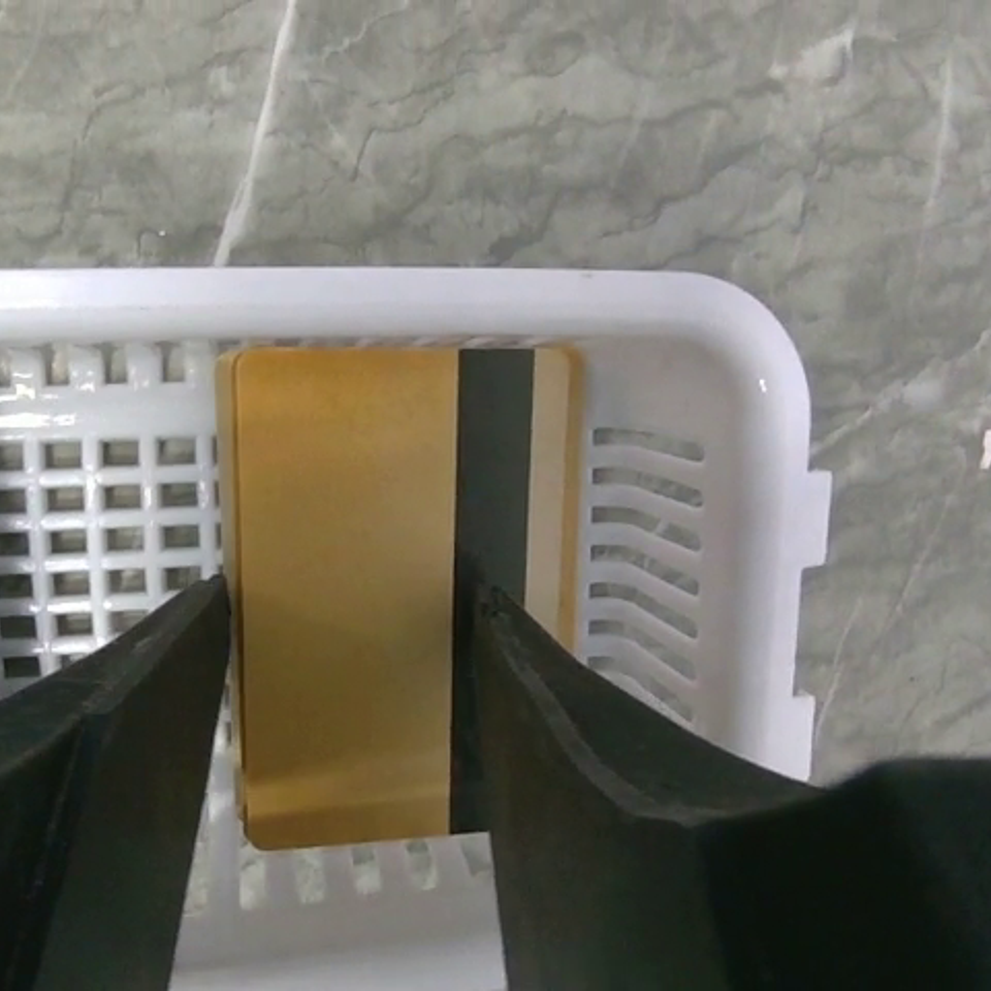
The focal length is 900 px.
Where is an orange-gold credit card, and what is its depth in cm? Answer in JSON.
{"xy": [397, 449], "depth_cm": 14.1}
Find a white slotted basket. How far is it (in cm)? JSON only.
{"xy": [354, 917], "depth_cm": 14.6}
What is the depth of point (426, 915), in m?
0.145
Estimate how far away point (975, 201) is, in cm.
17.0
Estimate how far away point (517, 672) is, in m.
0.102
